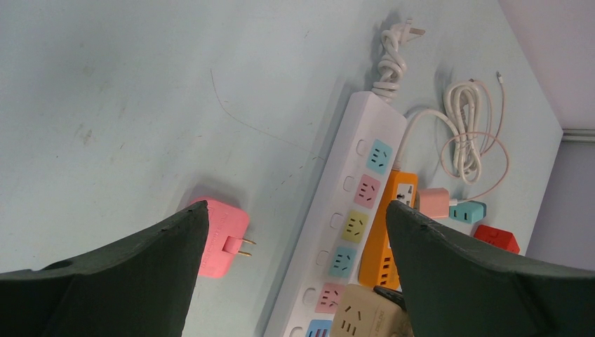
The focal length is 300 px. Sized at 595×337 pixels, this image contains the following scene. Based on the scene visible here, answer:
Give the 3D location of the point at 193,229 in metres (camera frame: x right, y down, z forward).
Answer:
(-0.045, 0.026, 0.128)

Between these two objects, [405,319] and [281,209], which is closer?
[405,319]

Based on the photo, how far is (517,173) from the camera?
0.659 metres

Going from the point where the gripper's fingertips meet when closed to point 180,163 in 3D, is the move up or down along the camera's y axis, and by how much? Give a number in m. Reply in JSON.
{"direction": "up", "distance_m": 0.023}

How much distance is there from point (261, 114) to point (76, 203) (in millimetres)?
164

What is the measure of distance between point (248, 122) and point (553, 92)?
75.1 centimetres

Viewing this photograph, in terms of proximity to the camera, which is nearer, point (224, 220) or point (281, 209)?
point (224, 220)

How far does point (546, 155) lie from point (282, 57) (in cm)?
78.6

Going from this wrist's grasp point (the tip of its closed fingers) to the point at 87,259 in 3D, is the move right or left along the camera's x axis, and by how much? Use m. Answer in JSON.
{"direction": "left", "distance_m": 0.055}

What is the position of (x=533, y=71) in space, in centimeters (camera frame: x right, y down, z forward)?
(49.7, -20.6, 63.5)

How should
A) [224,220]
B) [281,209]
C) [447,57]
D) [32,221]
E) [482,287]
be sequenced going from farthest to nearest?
[447,57]
[281,209]
[224,220]
[32,221]
[482,287]

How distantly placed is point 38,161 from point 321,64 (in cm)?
25.4

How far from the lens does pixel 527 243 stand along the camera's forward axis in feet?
2.525

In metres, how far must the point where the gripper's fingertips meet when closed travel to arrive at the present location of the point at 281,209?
0.170

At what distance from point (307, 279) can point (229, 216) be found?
10.9cm

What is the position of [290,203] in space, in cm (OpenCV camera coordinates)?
(-1.0, 3.7, 32.2)

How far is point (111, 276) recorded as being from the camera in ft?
0.241

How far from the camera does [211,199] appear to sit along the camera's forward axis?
0.265 metres

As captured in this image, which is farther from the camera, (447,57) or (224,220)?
(447,57)

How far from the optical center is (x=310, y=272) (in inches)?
12.26

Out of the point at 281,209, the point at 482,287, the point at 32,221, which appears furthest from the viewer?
the point at 281,209

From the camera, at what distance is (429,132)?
45.0 centimetres

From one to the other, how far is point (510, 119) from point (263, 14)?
1.851ft

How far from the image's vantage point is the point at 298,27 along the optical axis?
11.73 inches

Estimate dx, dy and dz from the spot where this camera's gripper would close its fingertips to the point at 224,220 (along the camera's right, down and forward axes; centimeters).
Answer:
(-6.4, 2.6, 11.6)

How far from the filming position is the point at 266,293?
321 millimetres

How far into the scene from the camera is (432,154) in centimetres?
46.1
